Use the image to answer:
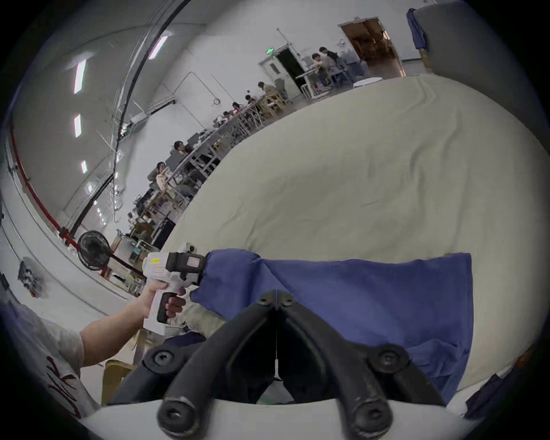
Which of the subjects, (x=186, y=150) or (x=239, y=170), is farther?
(x=186, y=150)

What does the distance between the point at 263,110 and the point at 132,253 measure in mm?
5424

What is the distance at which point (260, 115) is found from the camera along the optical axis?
453.8 centimetres

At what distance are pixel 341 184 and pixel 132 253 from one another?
3432mm

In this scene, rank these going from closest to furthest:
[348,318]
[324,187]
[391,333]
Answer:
[391,333]
[348,318]
[324,187]

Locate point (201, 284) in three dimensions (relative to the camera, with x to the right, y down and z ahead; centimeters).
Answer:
(-17.3, 15.2, 34.0)

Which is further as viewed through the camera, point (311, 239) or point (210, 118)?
point (210, 118)

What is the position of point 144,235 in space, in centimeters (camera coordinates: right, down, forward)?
(-337.7, 39.9, 332.7)

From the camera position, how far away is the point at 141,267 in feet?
7.14

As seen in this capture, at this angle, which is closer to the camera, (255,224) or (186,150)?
(255,224)

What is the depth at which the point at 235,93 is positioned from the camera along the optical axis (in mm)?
5648

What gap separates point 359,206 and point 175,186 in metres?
2.69

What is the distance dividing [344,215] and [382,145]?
247 millimetres

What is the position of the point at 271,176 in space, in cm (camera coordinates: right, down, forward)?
(-1.1, -16.0, 58.1)

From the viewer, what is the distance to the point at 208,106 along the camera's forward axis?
6305 mm

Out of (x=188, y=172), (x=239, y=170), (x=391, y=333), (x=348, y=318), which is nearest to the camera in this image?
(x=391, y=333)

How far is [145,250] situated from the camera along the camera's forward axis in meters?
2.63

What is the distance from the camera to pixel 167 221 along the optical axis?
1.76 metres

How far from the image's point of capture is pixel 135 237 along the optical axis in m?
3.10

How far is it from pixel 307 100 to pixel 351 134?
4666 mm

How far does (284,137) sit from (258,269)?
738 mm

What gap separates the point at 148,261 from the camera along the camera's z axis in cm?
32.1

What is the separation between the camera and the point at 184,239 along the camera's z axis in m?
0.72
